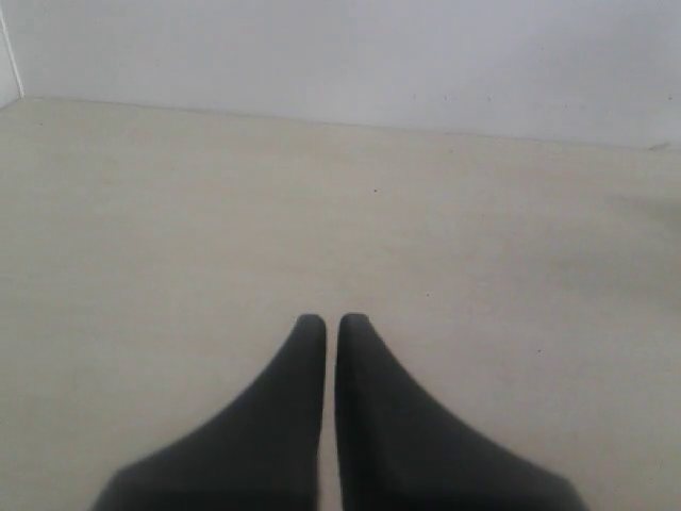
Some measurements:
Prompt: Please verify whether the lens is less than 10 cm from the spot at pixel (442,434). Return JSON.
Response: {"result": true}

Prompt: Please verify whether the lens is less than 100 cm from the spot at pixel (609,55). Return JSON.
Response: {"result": true}

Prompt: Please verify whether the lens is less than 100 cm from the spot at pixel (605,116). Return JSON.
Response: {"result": true}

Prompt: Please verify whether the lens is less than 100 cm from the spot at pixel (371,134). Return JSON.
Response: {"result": true}

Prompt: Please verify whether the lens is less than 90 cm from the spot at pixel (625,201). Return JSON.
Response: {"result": true}

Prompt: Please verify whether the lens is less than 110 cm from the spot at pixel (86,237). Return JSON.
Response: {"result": true}

